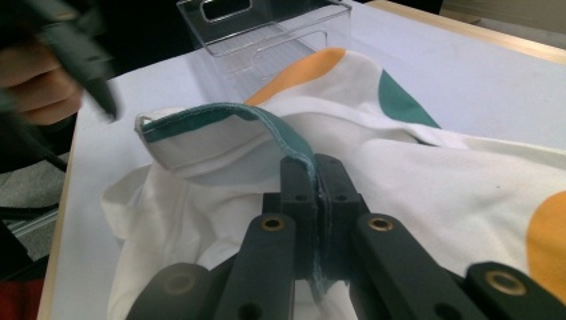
As far as I can tell, the surface at (226, 147) is 158 millimeters from the camera.
As far as I can tell, the surface at (310, 171) is 96 millimeters from the camera.
As far as I can tell, the surface at (251, 160) is 160 millimeters from the camera.
As far as I can tell, the surface at (22, 195) is 1336 millimeters from the camera.
As far as I can tell, the surface at (152, 259) is 189 millimeters from the camera.
